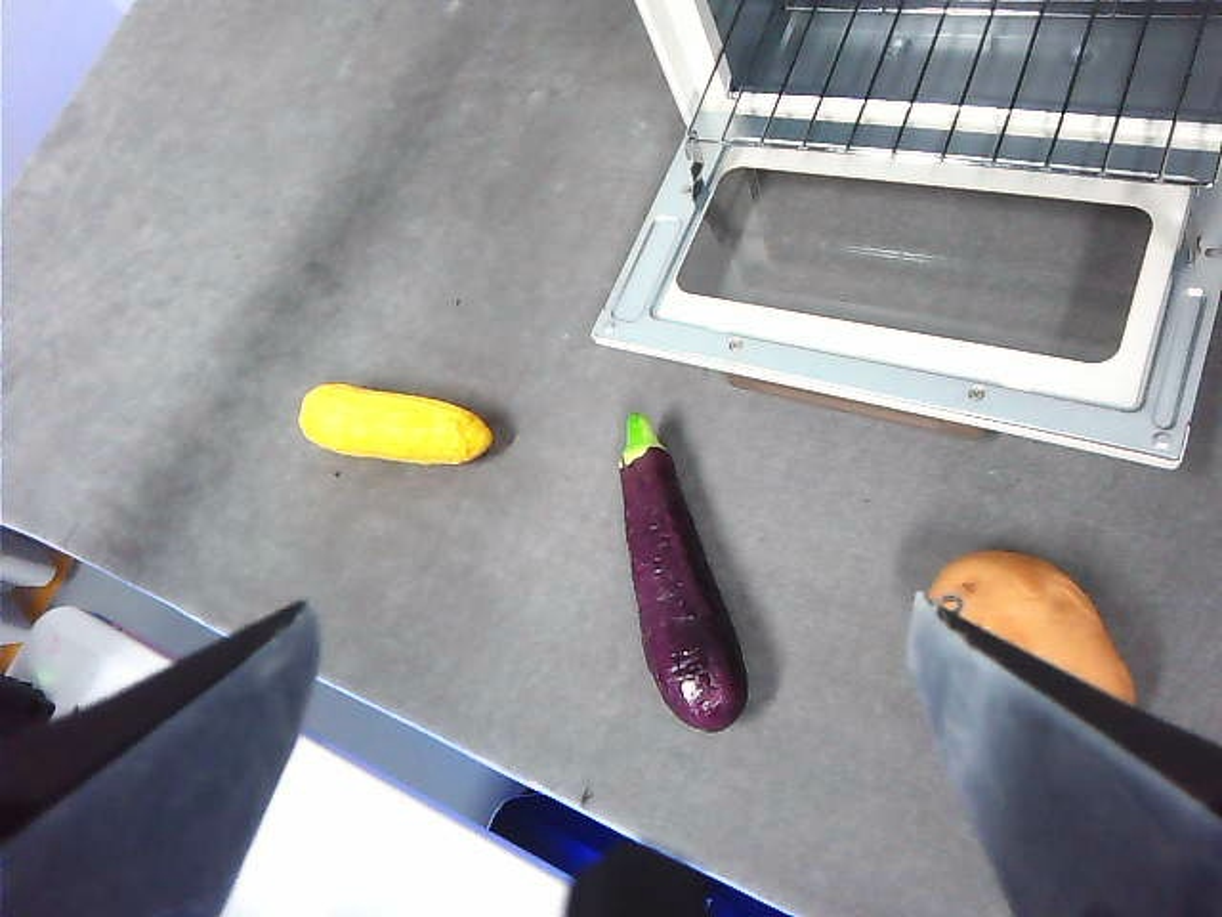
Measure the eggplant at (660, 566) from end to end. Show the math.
Actual span ≈ 15.0 cm
Opposite edges: (622, 460), (719, 728)
Apparent span = √((719 - 622)² + (728 - 460)²) = 285 px
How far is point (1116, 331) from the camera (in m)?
0.43
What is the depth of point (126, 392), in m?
0.66
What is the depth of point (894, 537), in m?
0.43
